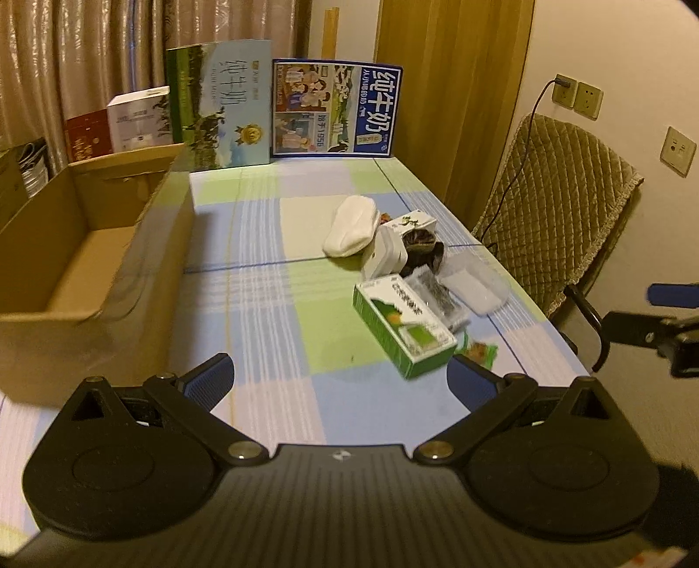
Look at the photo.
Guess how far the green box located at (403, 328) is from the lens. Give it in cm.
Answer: 30.8
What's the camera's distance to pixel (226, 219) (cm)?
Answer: 48.8
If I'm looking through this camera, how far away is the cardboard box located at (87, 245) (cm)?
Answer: 40.6
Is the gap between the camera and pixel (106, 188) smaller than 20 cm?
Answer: No.
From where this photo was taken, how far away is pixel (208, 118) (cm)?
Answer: 55.2
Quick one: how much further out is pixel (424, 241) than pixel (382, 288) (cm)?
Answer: 5.4
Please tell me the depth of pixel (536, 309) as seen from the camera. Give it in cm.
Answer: 38.4
